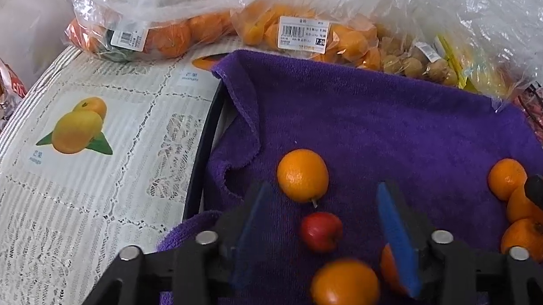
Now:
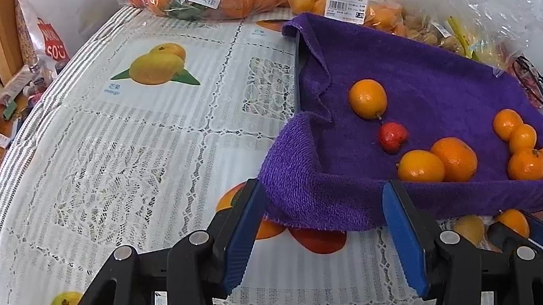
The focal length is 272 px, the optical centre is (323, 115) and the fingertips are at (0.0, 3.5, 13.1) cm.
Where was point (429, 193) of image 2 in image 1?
out of view
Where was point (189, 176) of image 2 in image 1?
[91, 272]
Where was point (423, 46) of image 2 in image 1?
[399, 79]
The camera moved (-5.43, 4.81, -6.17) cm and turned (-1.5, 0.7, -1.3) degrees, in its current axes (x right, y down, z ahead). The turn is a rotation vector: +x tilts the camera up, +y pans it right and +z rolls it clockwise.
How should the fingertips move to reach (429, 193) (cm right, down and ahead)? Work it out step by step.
Match in image 1: out of view, so can't triangulate
Depth by eye ≈ 15.6 cm
Right of the camera ≈ 6.6 cm
Down from the camera ≈ 4.9 cm
From the fingertips = (right, down, depth) − fingertips = (6.6, 4.9, 15.6) − (0.0, 3.5, 13.1) = (6.6, 1.4, 2.5) cm
Between the fingers? no
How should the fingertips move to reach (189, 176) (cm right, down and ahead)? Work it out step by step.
Match in image 1: (91, 272)
Lens distortion: too large to triangulate
Depth by eye ≈ 15.7 cm
Right of the camera ≈ -8.7 cm
Down from the camera ≈ 3.9 cm
From the fingertips = (right, down, depth) − fingertips = (-8.7, 3.9, 15.7) − (0.0, 3.5, 13.1) = (-8.7, 0.4, 2.6) cm
Between the fingers? no
